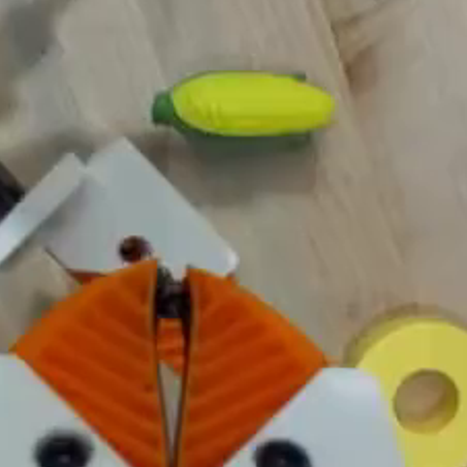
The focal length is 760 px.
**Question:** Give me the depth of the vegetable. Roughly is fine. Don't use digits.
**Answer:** fourteen inches

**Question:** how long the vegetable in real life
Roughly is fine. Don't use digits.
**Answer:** four inches

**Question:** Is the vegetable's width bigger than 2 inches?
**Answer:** no

